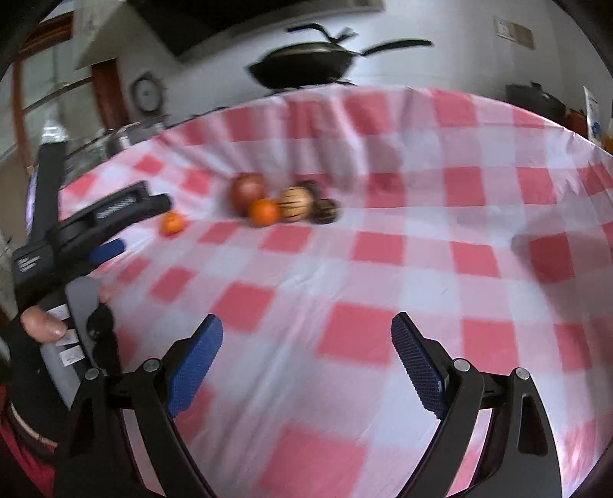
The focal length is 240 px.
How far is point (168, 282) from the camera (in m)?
0.26
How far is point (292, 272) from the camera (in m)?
0.24
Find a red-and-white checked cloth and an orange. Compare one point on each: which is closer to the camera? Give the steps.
Red-and-white checked cloth: at (475, 223), depth ≈ 24.4 cm
Orange: at (264, 213), depth ≈ 30.8 cm
Comparison: 24.4 < 30.8
Closer to the camera: red-and-white checked cloth
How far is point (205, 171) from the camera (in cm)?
39.9
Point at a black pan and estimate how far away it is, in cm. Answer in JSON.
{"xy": [316, 63], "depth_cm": 42.1}
